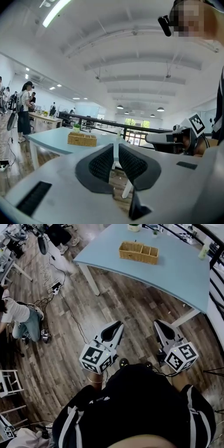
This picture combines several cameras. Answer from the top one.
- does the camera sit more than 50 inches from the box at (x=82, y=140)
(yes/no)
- No.
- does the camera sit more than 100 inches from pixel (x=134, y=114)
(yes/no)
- Yes.
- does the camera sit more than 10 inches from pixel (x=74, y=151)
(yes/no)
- Yes.
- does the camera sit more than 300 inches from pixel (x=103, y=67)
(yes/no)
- No.
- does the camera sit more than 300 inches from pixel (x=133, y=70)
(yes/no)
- No.
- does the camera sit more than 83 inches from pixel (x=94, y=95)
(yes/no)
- Yes.
